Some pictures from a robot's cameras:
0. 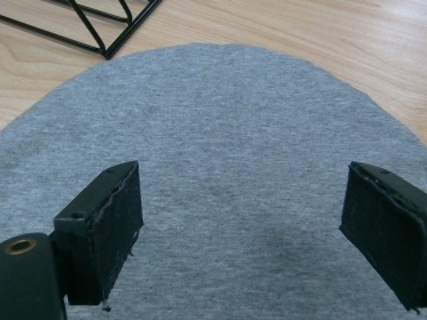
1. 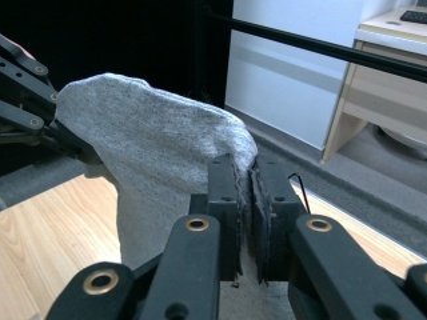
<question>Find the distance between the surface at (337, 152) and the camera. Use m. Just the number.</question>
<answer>1.702</answer>
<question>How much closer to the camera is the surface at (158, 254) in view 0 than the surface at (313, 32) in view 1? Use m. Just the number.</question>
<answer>1.218</answer>
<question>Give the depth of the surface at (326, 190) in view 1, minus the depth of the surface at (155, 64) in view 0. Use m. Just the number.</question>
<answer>1.277</answer>
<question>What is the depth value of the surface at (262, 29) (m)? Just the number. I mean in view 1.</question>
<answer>1.217</answer>
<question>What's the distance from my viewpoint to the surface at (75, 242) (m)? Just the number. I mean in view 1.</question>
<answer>0.495</answer>
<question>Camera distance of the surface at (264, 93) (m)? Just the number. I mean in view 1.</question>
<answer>1.728</answer>
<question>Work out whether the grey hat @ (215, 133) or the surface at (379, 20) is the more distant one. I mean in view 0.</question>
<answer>surface at (379, 20)</answer>
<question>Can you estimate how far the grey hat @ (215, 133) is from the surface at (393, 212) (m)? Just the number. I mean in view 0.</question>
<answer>0.097</answer>
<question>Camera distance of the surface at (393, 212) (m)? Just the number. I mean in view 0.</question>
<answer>0.073</answer>
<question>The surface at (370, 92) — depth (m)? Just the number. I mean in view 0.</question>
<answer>0.183</answer>
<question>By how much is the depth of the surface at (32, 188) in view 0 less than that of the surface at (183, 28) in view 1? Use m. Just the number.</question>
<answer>1.425</answer>
